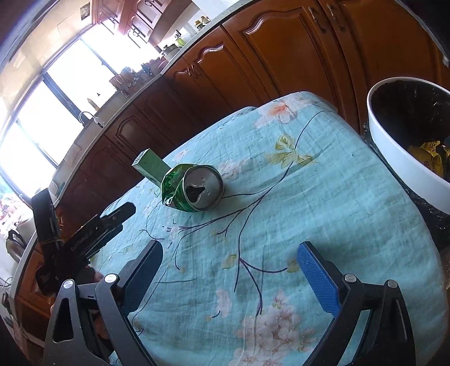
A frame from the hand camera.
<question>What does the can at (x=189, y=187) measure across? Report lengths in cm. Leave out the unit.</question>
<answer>5.5</answer>
